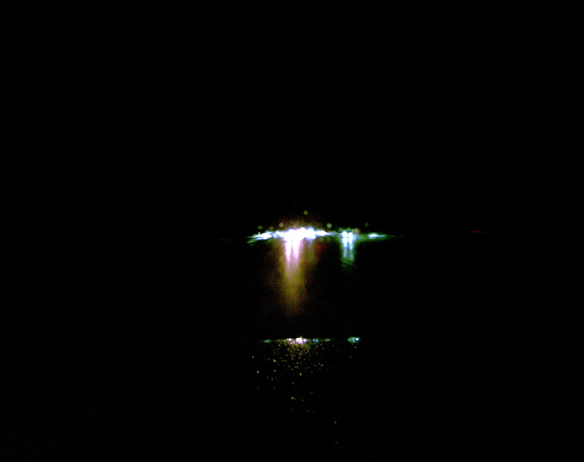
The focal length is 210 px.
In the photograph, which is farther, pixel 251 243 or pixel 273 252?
pixel 251 243

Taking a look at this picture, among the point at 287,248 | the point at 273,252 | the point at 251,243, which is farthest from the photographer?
the point at 251,243

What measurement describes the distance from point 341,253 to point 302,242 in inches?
609

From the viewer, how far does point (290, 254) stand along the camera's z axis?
49.1 feet

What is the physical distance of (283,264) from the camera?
416 inches

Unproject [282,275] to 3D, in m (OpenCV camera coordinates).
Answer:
(-0.41, 1.63, 7.99)

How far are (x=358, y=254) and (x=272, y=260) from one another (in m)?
5.62

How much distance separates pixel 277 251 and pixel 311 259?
20.4ft

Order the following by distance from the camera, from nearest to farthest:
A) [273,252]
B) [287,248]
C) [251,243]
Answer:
[273,252], [287,248], [251,243]

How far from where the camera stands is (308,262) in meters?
11.1

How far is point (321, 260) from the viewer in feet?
36.9

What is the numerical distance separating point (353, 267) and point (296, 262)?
3.29 meters

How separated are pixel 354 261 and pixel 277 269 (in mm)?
4218

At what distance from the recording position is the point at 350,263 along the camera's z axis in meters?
10.1

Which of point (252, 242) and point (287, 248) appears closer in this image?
point (287, 248)

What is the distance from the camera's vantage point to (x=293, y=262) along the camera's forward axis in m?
10.9

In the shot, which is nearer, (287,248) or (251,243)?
(287,248)

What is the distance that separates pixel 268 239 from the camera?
39420 mm

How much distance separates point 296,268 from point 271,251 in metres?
9.06

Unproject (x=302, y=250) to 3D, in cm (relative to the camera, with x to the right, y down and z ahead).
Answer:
(78, 148, 1815)

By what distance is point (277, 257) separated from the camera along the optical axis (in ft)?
44.6

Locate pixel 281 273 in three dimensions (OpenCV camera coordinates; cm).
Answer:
(-46, 162, 827)

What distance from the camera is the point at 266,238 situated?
129ft
